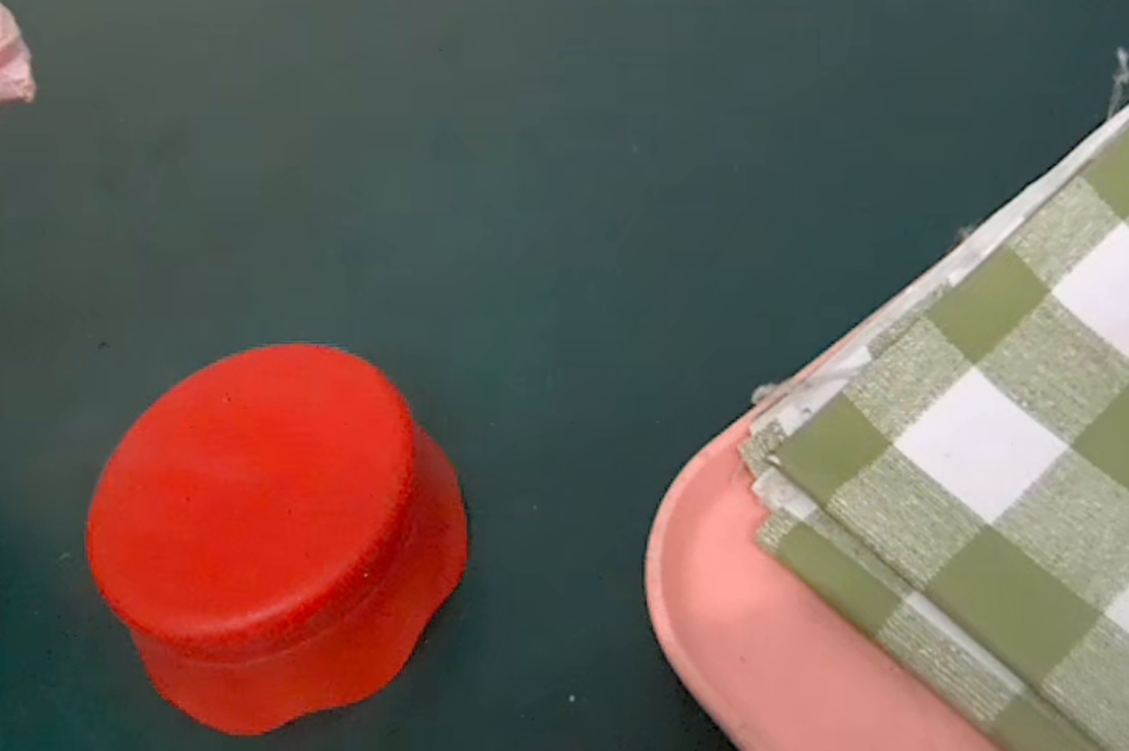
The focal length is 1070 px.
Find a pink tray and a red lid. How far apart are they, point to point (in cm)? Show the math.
Pink tray: at (857, 742), depth ~ 19.2 cm
Red lid: at (273, 516), depth ~ 20.2 cm
Offset in the image plane ~ 11.4 cm
Depth offset = 20.2 - 19.2 = 1.0 cm
Straight-line distance = sqrt(offset in the image plane**2 + depth offset**2) = sqrt(11.4**2 + 1.0**2) = 11.4 cm
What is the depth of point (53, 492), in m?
0.257
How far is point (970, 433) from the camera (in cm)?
22.2
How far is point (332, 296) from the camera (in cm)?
28.4
